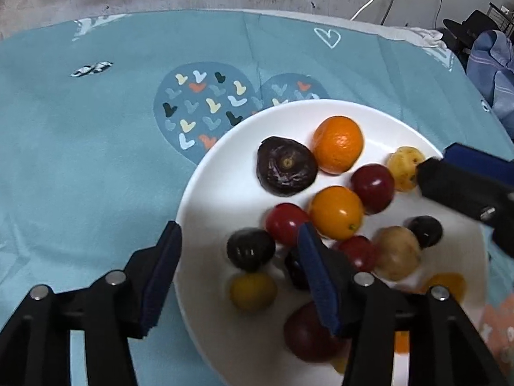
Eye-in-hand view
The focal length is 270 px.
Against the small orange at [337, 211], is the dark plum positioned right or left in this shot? Left.
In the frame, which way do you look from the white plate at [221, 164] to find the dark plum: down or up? Down.
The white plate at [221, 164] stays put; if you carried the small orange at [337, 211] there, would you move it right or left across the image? Left.
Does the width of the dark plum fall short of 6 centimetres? Yes.
